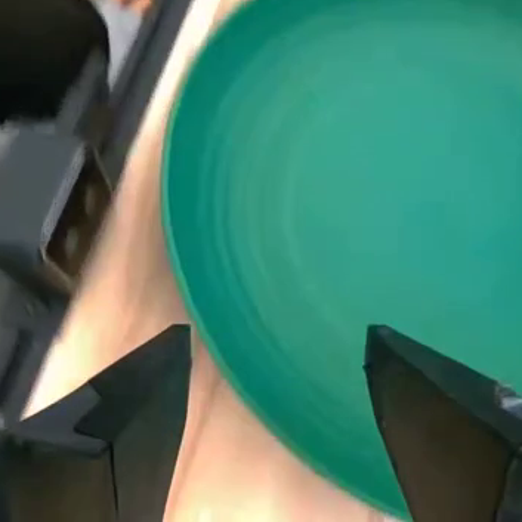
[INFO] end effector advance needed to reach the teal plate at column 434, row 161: 12.9 cm.
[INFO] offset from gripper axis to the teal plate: Right: 8.2 cm and up: 2.0 cm.
